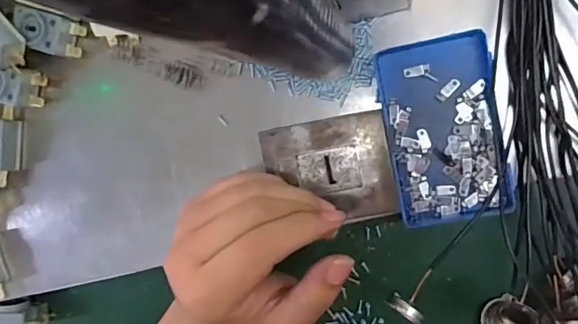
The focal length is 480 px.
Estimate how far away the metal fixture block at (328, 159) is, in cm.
30.5
